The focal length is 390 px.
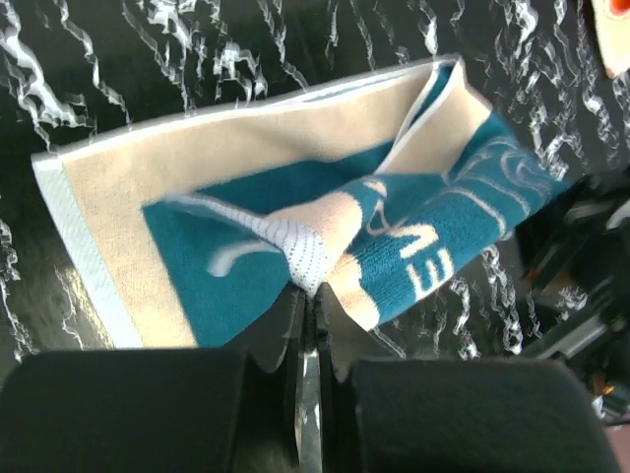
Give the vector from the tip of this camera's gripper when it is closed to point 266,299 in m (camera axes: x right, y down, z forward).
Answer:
(-0.039, 0.028, 0.163)

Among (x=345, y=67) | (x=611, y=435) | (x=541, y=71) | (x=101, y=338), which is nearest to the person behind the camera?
(x=101, y=338)

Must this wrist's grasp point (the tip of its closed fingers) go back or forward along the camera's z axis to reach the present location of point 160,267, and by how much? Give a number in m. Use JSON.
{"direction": "forward", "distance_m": 0.131}

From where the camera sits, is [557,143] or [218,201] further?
[557,143]

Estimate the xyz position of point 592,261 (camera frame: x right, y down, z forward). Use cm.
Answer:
(16.8, 1.3, 23.2)

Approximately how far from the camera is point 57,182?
25.6cm

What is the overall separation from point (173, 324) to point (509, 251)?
350 millimetres

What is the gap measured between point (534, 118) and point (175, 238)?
389mm

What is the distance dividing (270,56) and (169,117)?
9.3 centimetres

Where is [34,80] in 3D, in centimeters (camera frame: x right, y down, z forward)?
(-18.4, -10.4, 24.7)

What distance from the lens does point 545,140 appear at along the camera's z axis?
1.394ft

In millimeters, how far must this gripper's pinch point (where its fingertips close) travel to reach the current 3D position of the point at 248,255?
165

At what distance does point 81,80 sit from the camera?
257mm

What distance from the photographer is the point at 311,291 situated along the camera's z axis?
0.128m

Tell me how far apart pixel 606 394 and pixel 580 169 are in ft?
1.022

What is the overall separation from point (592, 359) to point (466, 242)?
0.425m

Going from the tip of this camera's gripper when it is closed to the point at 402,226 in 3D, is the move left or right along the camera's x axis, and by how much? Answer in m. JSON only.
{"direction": "right", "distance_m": 0.048}

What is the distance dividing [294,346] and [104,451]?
2.24 inches

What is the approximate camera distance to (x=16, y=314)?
25.7cm

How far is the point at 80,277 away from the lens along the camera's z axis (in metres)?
0.267

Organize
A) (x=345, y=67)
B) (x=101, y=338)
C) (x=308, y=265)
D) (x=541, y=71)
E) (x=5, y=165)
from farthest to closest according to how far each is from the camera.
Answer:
(x=541, y=71) > (x=345, y=67) > (x=101, y=338) > (x=5, y=165) > (x=308, y=265)

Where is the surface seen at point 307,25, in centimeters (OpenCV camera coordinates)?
(-0.7, -17.6, 31.1)

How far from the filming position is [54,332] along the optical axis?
266 mm

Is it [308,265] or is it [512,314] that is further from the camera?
[512,314]

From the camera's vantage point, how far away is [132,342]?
28.0cm

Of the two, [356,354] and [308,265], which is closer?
[356,354]

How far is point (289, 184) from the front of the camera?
0.316m
